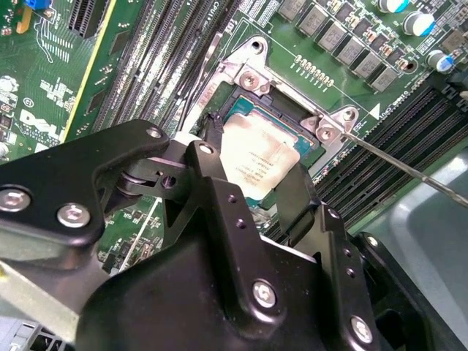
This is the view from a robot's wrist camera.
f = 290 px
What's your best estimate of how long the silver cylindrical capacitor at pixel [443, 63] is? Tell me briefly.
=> 1.1 cm end to end.
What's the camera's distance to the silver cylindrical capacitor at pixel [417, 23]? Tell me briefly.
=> 11.3 cm, roughly.
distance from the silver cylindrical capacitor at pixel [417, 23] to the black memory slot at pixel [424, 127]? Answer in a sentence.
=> It's about 5.2 cm.
